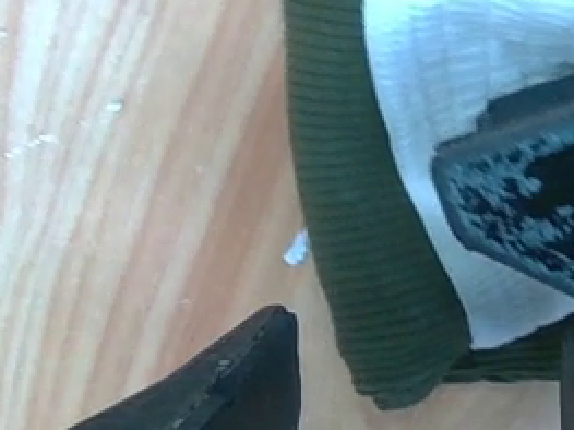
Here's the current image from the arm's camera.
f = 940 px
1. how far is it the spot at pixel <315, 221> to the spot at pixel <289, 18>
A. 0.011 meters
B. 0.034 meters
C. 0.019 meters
B
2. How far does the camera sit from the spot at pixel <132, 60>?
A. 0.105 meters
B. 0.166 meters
B
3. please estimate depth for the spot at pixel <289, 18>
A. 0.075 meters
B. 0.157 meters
B
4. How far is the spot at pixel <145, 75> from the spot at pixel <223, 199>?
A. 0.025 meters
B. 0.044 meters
A
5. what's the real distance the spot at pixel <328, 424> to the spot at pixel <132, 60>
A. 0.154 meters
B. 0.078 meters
B
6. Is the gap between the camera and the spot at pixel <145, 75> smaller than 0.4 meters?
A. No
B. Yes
B
